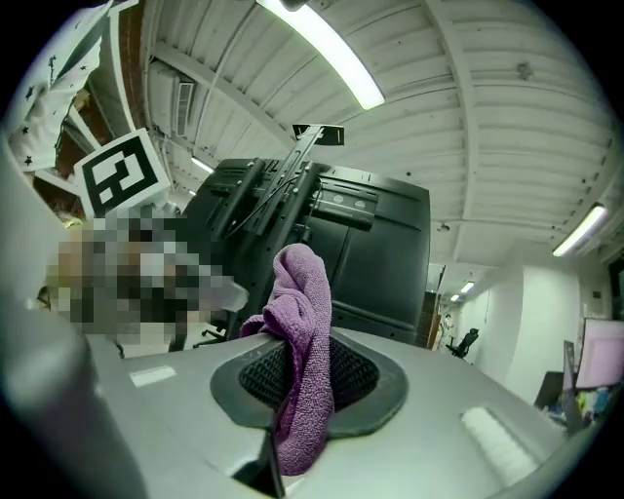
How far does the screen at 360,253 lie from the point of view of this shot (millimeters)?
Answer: roughly 444 millimeters
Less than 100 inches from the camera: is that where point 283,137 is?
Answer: yep
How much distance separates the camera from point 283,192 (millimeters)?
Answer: roughly 445 millimeters
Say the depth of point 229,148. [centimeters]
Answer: roughly 220.7 centimeters
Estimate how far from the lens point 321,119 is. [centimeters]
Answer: roughly 137.2 centimeters
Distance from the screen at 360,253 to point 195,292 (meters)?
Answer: roughly 0.423 meters
